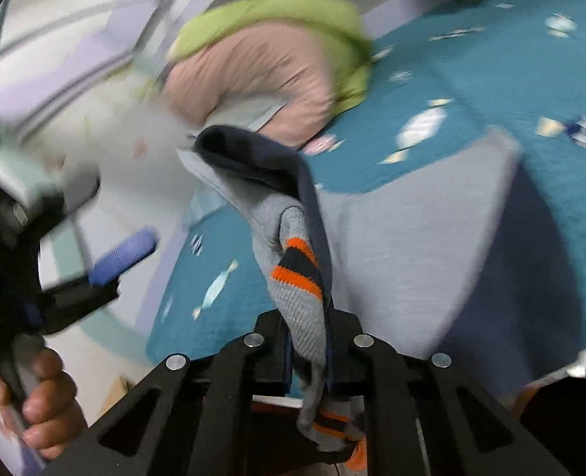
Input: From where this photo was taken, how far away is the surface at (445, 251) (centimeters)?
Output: ~21.0cm
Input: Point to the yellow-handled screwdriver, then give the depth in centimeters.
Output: I can't tell, because I don't see any yellow-handled screwdriver.
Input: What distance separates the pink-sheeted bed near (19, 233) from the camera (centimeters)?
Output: This photo doesn't show any pink-sheeted bed.
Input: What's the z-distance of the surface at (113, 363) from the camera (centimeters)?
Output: ~58.2cm
